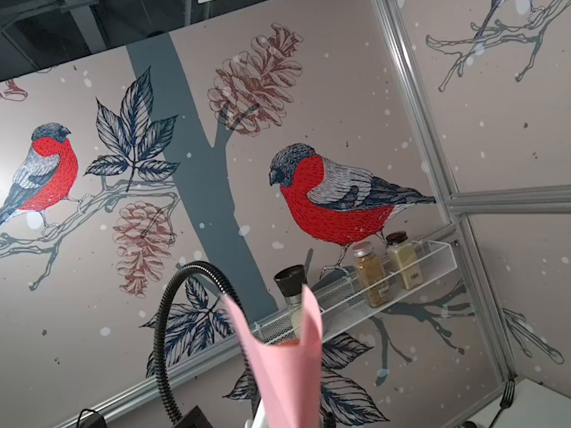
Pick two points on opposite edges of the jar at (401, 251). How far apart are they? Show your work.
Real span ≈ 11.0 cm
Opposite edges: (396, 232), (412, 288)
Apparent span = √((412 - 396)² + (288 - 232)²) = 58 px
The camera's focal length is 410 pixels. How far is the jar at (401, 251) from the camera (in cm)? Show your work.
Depth = focal length × real span / apparent span = 410 × 11.0 / 58 = 77.8 cm
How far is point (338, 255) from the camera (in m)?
0.900
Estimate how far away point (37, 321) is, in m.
0.729
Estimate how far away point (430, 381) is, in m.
0.963
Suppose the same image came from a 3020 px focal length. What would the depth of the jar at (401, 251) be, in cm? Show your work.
Depth = focal length × real span / apparent span = 3020 × 11.0 / 58 = 572.8 cm
